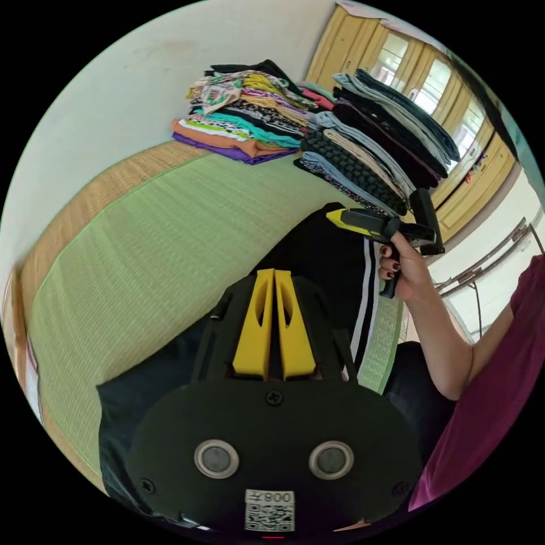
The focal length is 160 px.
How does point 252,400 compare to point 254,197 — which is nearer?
point 252,400

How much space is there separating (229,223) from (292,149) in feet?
1.95

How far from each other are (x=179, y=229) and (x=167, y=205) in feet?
0.32

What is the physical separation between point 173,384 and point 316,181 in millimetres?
713

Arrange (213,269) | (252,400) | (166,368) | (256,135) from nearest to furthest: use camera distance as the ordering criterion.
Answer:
(252,400), (166,368), (213,269), (256,135)

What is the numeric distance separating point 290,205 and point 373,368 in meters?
0.45

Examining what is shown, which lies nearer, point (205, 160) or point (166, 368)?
point (166, 368)

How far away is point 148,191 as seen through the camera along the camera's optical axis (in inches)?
13.23

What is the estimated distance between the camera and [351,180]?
488 mm

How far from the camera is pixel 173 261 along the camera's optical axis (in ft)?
0.91

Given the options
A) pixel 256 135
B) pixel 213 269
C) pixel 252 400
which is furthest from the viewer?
pixel 256 135

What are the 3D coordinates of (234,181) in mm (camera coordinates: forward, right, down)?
(430, -124, -296)

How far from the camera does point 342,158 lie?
441 mm

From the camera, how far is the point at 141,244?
0.27 metres

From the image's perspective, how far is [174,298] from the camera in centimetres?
24.9

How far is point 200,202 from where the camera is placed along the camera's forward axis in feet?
1.18

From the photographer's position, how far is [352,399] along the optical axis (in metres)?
0.04

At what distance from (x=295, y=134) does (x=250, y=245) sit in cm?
59.2

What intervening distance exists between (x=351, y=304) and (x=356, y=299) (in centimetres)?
1.9

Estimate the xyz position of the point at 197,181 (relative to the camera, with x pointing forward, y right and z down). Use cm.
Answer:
(39.4, -23.2, -28.7)

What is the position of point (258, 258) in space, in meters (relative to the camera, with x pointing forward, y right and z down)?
(0.325, -0.034, -0.041)

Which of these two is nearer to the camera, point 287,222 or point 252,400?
point 252,400

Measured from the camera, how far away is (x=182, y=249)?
11.51 inches
